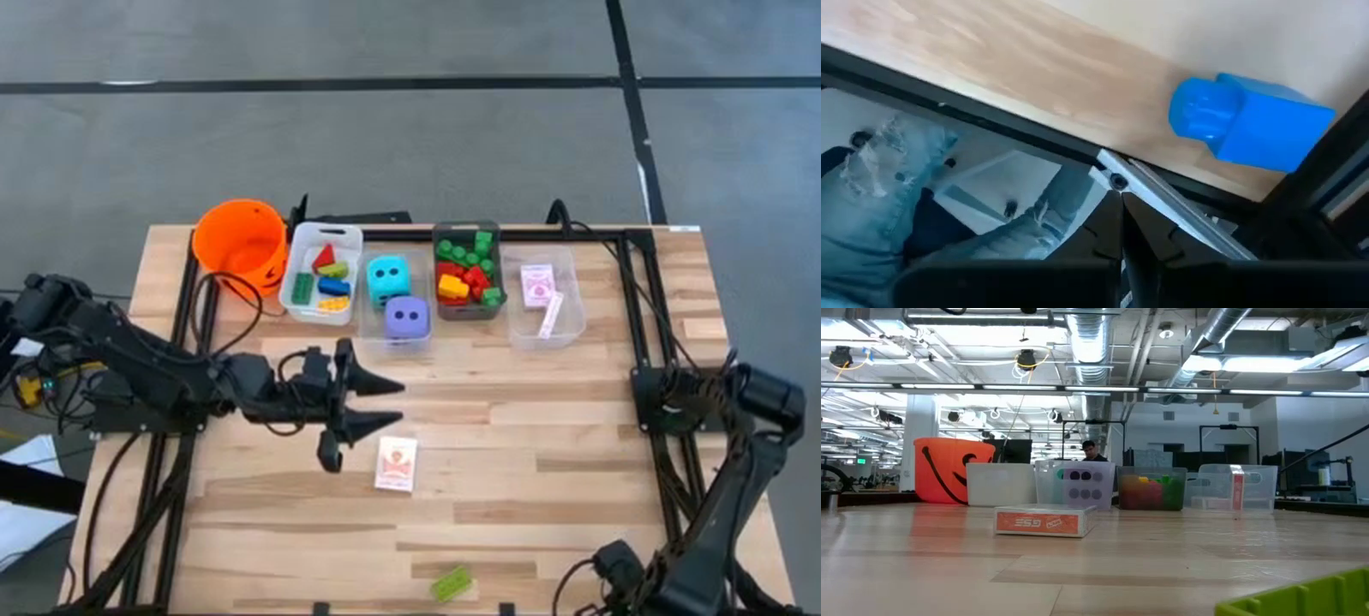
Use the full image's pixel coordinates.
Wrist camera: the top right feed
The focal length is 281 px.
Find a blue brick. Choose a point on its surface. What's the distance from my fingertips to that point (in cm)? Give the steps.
Where the fingertips would meet: at (1122, 202), depth ≈ 10.9 cm
Blue brick: at (1249, 120), depth ≈ 11.7 cm
Forward = object depth - fingertip depth = 11.7 - 10.9 = 0.8 cm
Right of the fingertips ≈ 5.4 cm
Down from the fingertips ≈ -3.3 cm
Straight-line distance = √(forward² + right² + down²) = √(0.8² + 5.4² + (-3.3)²) = 6.4 cm
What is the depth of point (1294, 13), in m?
0.120
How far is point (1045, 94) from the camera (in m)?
0.139
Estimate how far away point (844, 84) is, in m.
0.135
